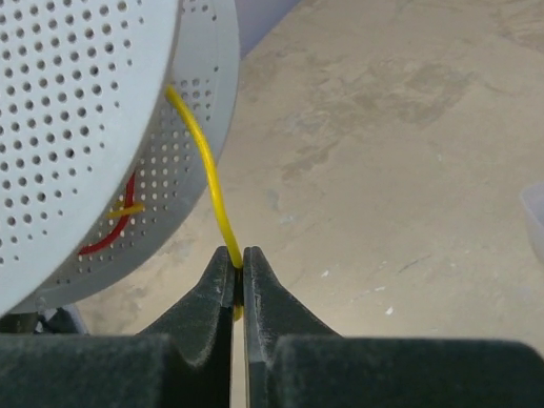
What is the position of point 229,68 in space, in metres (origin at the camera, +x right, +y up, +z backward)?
(-0.016, 0.051, -0.174)

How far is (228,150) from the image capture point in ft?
2.006

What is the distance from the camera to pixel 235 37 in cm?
17.5

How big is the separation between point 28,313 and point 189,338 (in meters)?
0.433

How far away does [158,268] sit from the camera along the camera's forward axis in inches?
21.17

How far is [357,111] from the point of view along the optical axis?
53.0cm

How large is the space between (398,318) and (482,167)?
15.3 cm

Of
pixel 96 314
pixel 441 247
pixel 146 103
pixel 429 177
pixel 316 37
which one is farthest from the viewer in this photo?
pixel 316 37

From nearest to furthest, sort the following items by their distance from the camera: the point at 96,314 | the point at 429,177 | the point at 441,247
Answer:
the point at 441,247, the point at 429,177, the point at 96,314

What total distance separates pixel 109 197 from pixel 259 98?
1.850 ft

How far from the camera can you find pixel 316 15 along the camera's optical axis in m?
0.715

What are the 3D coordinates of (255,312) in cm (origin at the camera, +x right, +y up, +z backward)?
(-0.4, -2.2, -9.1)

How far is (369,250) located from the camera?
409mm

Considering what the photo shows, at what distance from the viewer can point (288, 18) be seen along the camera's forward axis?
29.61 inches

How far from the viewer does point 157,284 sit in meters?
0.523

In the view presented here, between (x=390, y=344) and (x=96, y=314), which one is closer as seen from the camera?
(x=390, y=344)

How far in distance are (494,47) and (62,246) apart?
0.498 meters

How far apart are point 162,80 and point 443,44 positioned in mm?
497

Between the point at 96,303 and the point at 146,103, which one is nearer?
the point at 146,103

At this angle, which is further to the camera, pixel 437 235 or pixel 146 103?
pixel 437 235

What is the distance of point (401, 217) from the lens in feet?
1.362

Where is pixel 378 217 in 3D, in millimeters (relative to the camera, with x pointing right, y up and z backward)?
(97, -12, -427)

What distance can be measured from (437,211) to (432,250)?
0.039m
